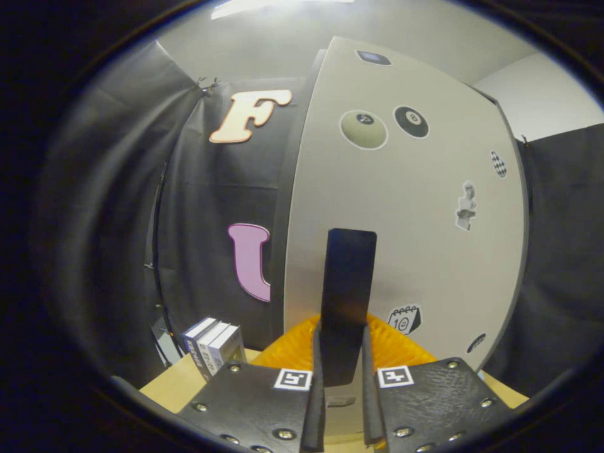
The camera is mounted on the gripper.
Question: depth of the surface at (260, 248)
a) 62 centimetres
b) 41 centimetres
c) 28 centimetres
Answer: a

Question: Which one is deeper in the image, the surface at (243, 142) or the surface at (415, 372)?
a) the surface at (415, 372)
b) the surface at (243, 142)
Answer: b

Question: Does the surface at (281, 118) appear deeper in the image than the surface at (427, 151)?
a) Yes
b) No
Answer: a

